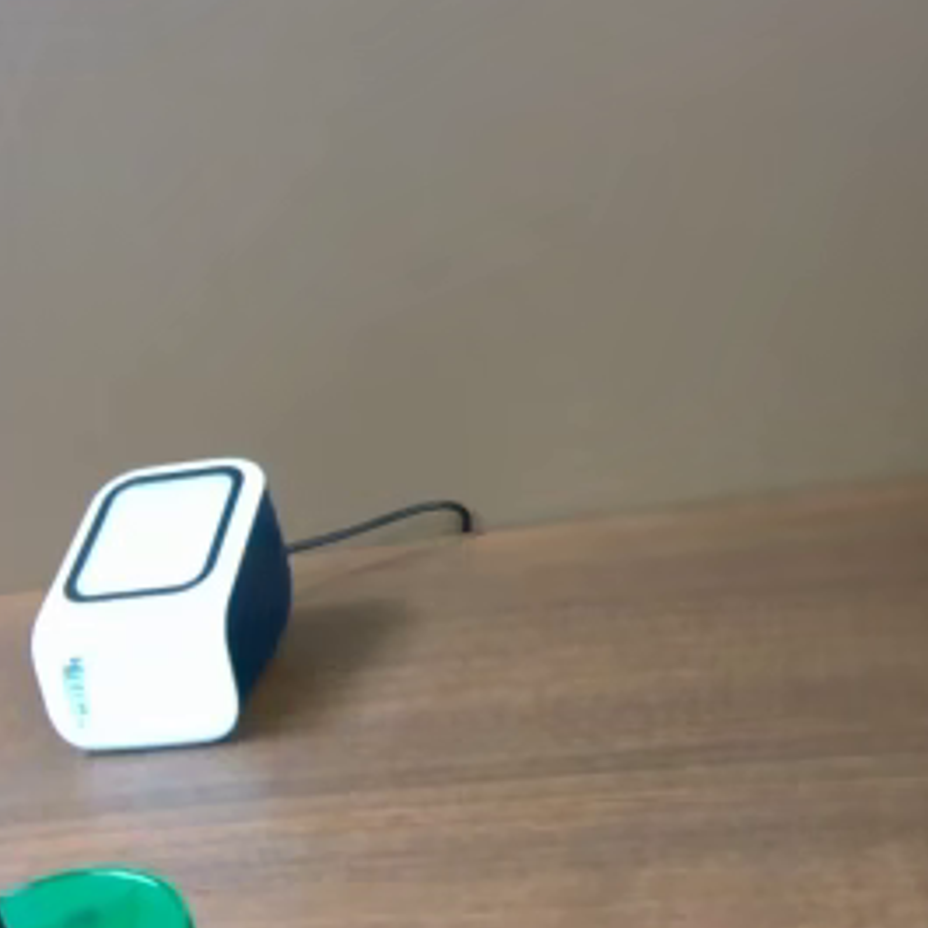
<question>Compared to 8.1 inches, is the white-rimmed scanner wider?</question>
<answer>no</answer>
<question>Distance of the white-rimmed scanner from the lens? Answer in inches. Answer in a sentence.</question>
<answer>The estimated depth of the white-rimmed scanner from the camera is 18.7 inches.</answer>
